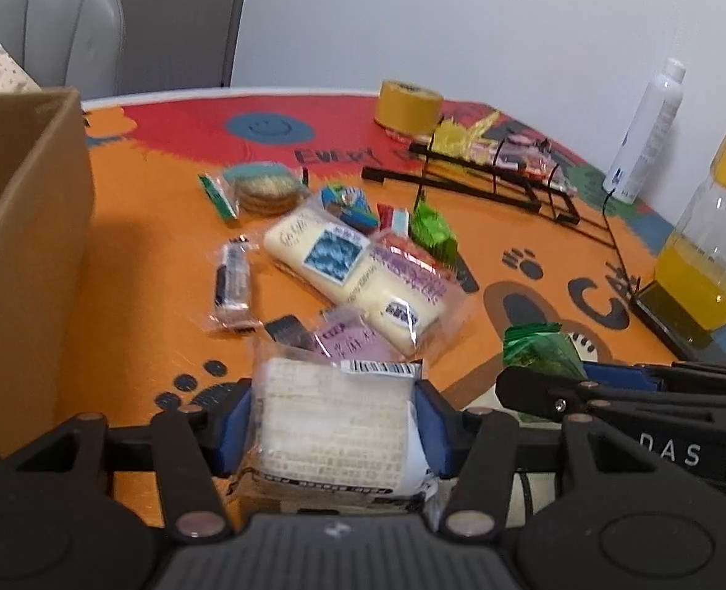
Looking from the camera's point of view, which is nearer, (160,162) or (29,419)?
(29,419)

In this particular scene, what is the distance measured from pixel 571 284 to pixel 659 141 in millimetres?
374

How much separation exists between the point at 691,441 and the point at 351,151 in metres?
0.424

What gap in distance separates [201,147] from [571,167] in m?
0.556

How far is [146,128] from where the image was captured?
40.2cm

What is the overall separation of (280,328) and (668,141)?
28.47 inches

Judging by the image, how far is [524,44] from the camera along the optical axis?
787 millimetres

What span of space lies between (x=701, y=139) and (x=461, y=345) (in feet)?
2.089

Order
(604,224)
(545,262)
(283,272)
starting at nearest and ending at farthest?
(283,272) < (545,262) < (604,224)

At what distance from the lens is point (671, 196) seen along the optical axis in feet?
2.108

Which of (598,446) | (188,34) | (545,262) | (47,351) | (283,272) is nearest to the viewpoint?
(598,446)

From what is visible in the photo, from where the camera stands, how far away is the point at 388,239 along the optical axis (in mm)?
303

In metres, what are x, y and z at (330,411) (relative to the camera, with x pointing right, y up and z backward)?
(-0.010, -0.035, -0.134)

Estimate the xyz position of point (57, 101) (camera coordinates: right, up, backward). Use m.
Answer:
(-0.168, 0.107, -0.198)

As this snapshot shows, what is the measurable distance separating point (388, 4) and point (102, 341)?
1166 millimetres

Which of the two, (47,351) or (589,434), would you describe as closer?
(589,434)

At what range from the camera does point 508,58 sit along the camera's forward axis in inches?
32.56

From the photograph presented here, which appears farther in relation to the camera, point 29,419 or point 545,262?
point 545,262

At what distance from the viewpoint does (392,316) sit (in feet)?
0.821

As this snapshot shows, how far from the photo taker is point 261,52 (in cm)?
162.9

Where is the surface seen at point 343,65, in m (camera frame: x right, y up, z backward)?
(-0.050, 0.679, -1.250)

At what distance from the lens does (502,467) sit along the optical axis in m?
0.078

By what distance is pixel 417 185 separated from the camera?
435 mm
